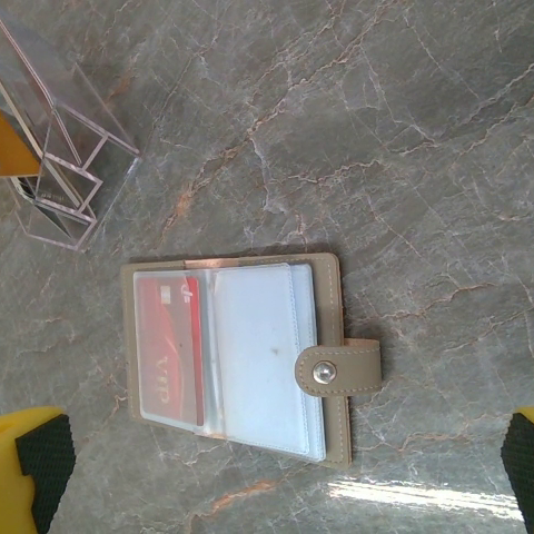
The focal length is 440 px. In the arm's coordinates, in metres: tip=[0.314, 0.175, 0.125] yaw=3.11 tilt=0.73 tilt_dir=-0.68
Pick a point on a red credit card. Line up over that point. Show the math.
Red credit card: at (168, 336)
Where the gripper would land: (437, 337)
Gap right in the picture ~ -0.156 m
Gap up in the picture ~ -0.016 m
Picture right, in the arm's axes = (cos(yaw), sin(yaw)) = (cos(3.11), sin(3.11)) = (-1.000, 0.032)
Picture up, in the arm's axes = (-sin(yaw), cos(yaw)) = (-0.032, -1.000)
Move = gap right * picture right + gap up * picture up = -0.156 * (-1.000, 0.032) + (-0.016) * (-0.032, -1.000) = (0.157, 0.011) m
Target = tip + move = (0.314, 0.175) + (0.157, 0.011) = (0.471, 0.186) m
Length of the move = sqrt(0.157**2 + 0.011**2) = 0.157 m
Lined up to begin with (within 0.02 m)? 0.157 >= 0.02, so no
